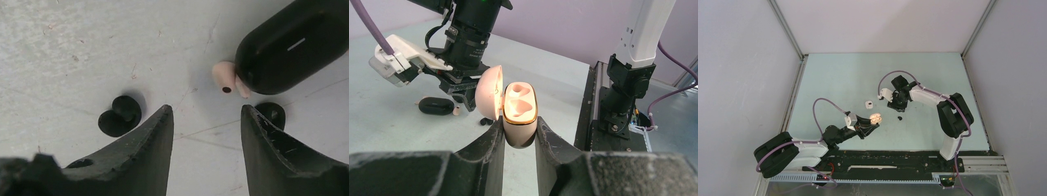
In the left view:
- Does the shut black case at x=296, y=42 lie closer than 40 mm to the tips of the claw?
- No.
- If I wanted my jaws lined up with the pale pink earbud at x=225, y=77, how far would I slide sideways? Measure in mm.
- Right 11 mm.
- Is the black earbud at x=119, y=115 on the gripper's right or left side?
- Left.
